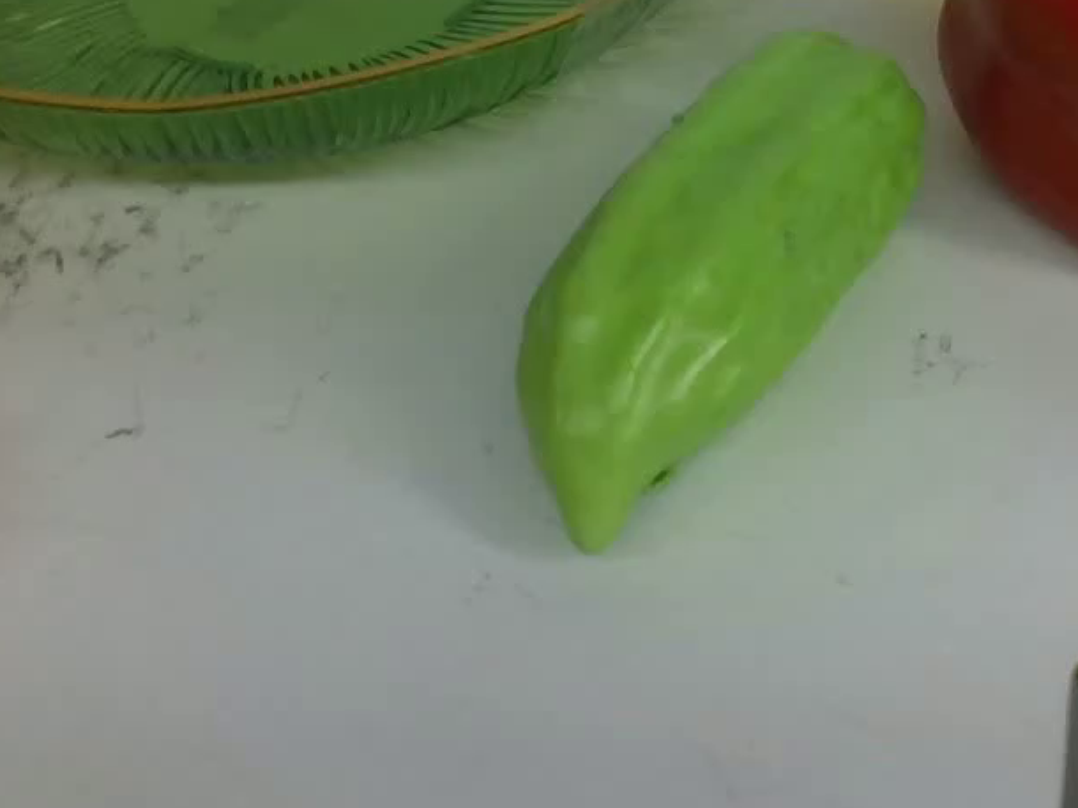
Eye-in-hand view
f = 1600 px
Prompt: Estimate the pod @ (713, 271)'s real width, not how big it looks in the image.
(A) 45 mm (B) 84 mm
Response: (A) 45 mm

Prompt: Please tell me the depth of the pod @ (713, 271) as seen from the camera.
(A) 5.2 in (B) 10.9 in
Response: (B) 10.9 in

